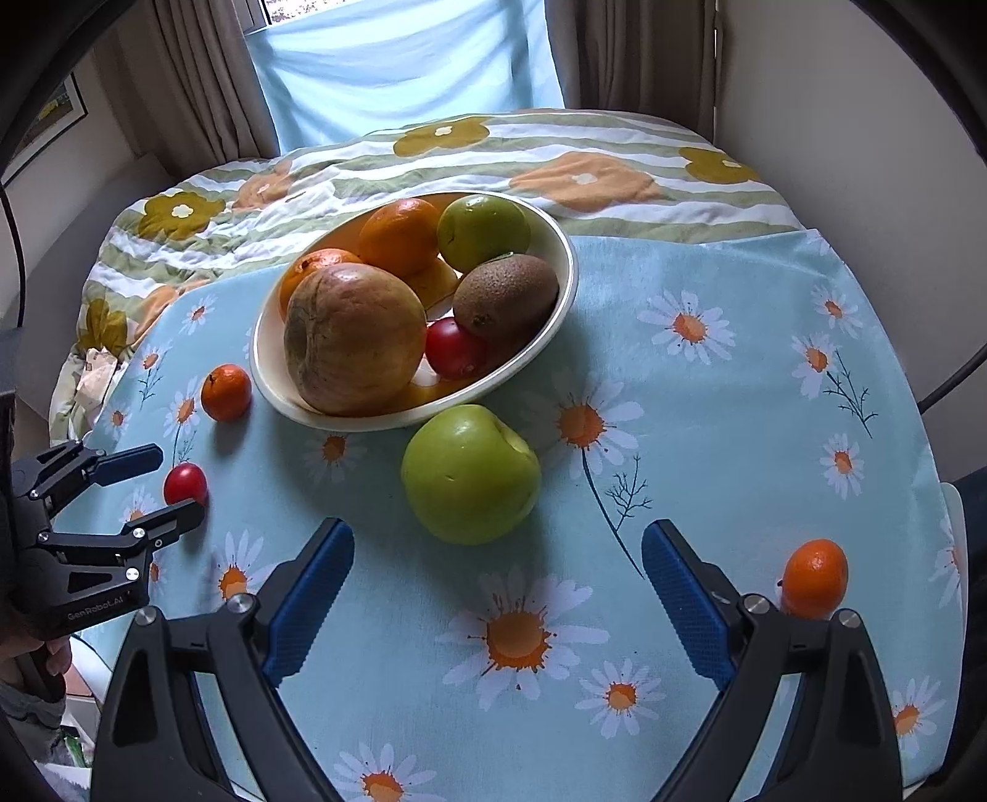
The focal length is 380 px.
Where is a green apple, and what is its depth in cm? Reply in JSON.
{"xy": [470, 477], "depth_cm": 12.5}
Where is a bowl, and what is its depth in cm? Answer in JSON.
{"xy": [549, 243], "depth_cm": 20.7}
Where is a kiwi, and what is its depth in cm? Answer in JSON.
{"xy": [509, 296], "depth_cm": 16.1}
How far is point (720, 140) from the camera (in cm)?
84.5
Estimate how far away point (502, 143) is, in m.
0.729
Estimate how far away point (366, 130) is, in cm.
109.1
